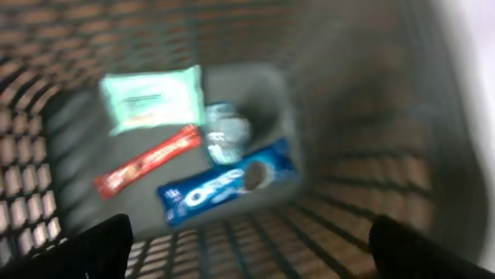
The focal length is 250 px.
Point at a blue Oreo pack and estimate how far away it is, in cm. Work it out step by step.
Position in the image: (228, 182)
Edges: (164, 207), (289, 157)
Span in the image = sqrt((289 - 164)^2 + (207 - 157)^2) = 135 px
Real span: about 20.0 cm
Distance from the camera = focal length * real span / span in the image = 250 * 20.0 / 135 = 37.0 cm
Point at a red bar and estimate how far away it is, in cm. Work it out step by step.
Position in the image: (147, 160)
Edges: (97, 190), (199, 132)
Span in the image = sqrt((199 - 97)^2 + (190 - 132)^2) = 117 px
Real span: about 16.4 cm
Distance from the camera = focal length * real span / span in the image = 250 * 16.4 / 117 = 35.0 cm
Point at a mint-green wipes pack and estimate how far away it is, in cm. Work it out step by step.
Position in the image: (152, 100)
Edges: (105, 105), (202, 95)
Span in the image = sqrt((202 - 105)^2 + (105 - 95)^2) = 98 px
Real span: about 13.3 cm
Distance from the camera = focal length * real span / span in the image = 250 * 13.3 / 98 = 33.9 cm
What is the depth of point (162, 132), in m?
0.373
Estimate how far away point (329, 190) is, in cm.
32.8
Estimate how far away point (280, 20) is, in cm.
27.3
